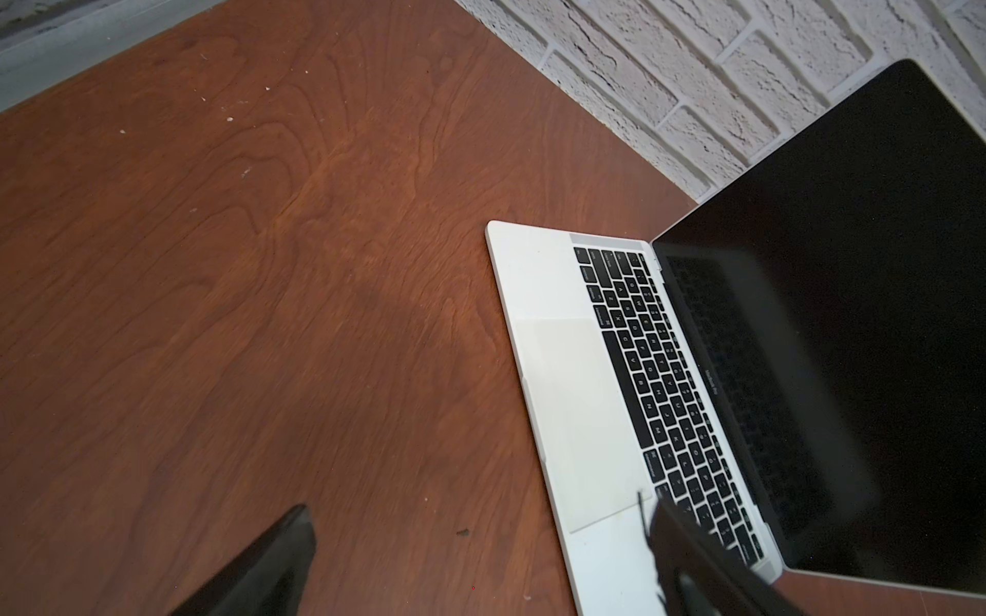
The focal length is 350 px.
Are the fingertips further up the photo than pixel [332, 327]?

No

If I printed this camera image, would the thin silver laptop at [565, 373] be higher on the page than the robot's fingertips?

Yes

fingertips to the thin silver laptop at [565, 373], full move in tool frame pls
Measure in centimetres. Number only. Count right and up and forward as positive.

(+5.8, -6.3, +14.6)

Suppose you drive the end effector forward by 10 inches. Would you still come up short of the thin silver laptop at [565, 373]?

No

